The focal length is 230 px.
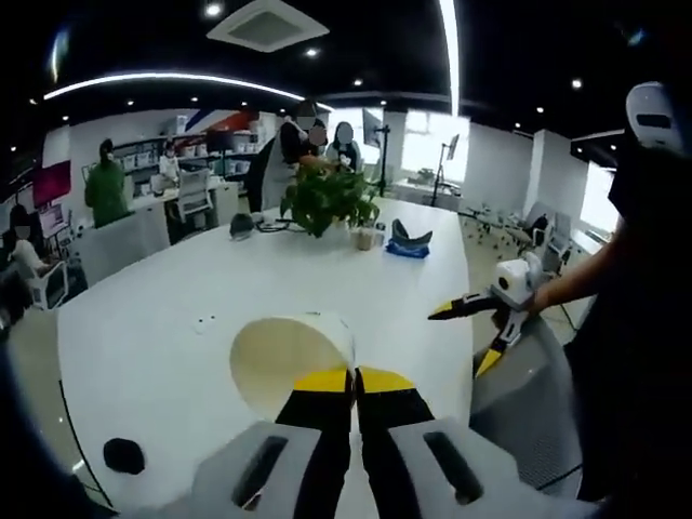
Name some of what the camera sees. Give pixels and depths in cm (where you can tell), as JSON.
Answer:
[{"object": "white table", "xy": [141, 323]}, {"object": "small cup", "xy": [364, 238], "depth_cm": 91.2}, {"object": "potted plant", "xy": [328, 196], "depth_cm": 78.9}, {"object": "paper cup", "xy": [290, 359], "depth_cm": 10.6}]

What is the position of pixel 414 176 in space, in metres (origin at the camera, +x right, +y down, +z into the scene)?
(1.284, -1.661, 4.298)

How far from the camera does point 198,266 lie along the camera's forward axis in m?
0.680

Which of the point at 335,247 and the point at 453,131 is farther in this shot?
the point at 453,131

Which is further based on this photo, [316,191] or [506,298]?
[316,191]

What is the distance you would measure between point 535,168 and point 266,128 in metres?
6.954

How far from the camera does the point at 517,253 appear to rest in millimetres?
3231

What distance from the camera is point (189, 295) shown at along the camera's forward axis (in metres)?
0.531

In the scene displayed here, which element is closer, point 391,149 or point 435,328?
point 435,328

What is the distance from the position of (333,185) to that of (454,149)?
8.221ft

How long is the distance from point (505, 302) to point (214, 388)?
521 mm

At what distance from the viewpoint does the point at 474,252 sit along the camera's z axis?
316.2cm

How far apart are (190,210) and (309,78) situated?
3.705 metres

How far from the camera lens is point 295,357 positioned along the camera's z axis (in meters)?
0.105

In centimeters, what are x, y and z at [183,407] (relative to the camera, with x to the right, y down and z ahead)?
(-28.8, 25.4, 24.9)

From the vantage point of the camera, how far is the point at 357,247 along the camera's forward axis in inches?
36.70

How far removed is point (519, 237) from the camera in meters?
2.403

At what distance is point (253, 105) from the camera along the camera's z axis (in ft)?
16.102
